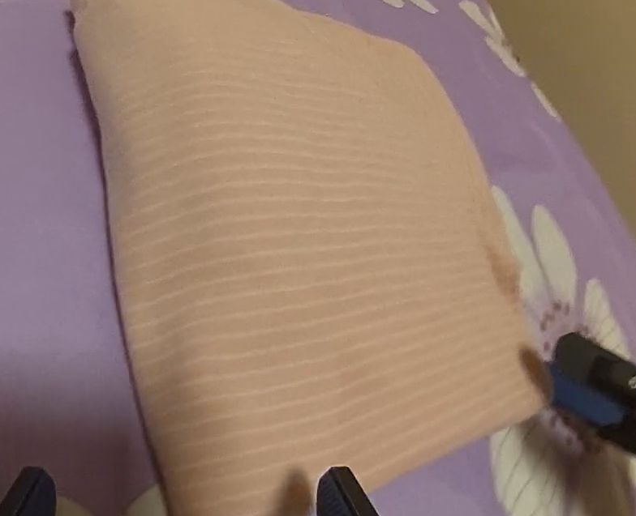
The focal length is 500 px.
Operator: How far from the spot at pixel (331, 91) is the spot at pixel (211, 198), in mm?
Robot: 81 mm
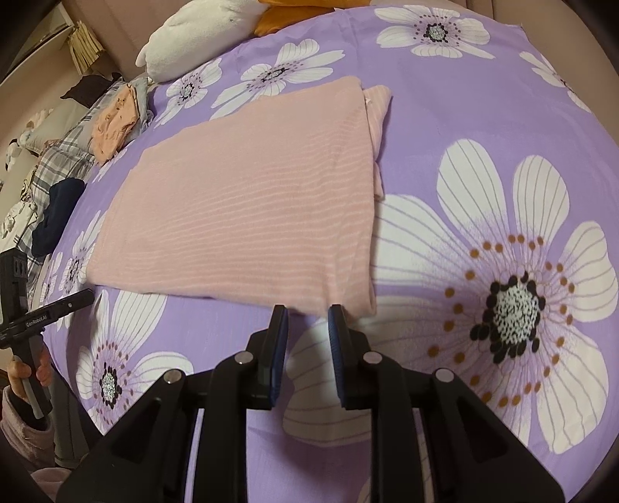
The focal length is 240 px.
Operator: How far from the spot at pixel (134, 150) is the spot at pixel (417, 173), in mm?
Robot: 630 mm
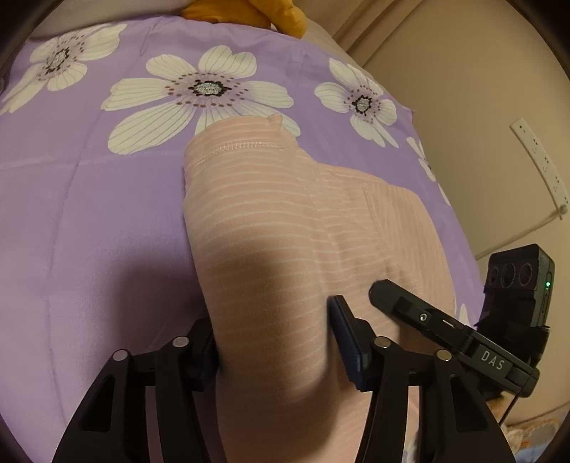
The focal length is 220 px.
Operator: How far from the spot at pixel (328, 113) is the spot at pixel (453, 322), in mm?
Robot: 336 mm
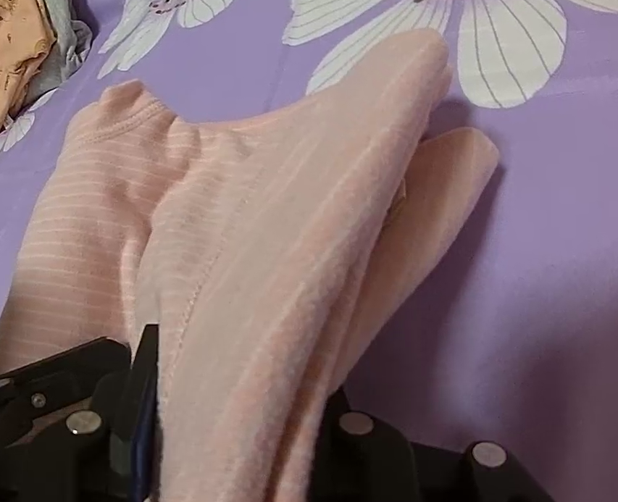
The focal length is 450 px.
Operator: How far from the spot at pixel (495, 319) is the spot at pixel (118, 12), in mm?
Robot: 526 mm
